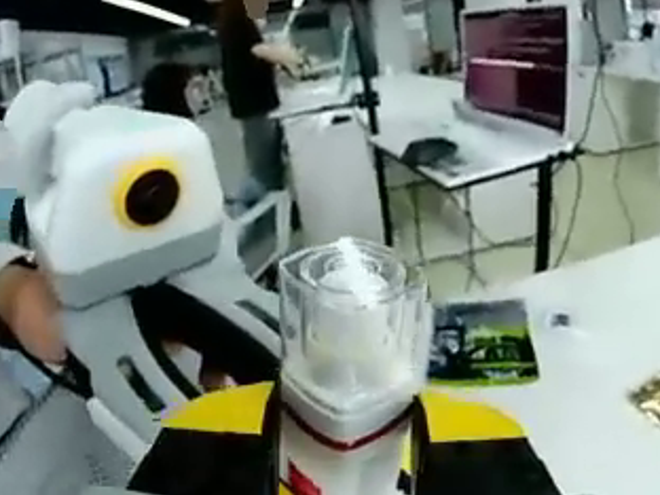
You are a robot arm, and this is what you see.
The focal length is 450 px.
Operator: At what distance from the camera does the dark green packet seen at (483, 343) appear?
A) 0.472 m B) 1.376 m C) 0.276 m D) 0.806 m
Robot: A
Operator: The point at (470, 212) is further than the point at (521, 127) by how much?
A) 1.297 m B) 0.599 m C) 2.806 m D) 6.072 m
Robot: A
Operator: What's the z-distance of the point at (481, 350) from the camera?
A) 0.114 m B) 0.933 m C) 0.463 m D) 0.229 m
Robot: C
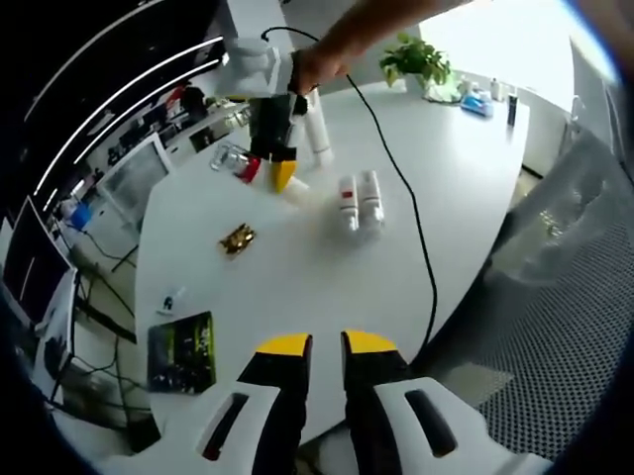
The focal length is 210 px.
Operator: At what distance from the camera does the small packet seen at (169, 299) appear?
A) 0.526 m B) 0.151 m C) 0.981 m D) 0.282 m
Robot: D
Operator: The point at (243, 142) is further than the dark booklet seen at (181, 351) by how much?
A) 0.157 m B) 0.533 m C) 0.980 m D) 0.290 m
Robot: B
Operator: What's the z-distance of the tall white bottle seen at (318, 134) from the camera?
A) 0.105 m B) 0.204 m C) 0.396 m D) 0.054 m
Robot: C
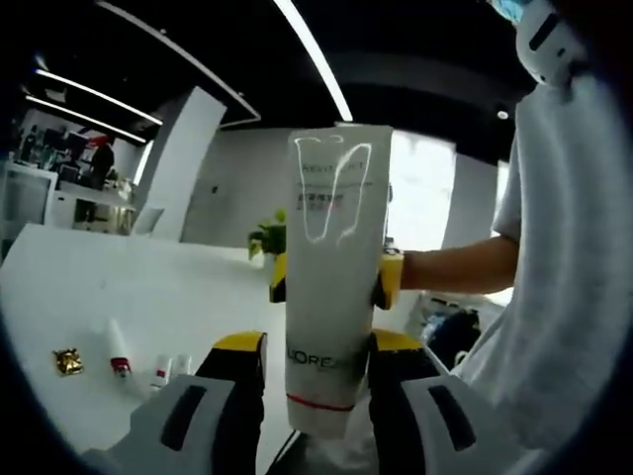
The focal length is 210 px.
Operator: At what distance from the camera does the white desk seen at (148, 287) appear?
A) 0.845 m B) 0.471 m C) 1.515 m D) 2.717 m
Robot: B
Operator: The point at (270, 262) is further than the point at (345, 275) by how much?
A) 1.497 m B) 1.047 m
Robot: B
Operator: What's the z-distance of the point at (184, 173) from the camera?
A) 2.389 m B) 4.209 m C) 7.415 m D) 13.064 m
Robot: A
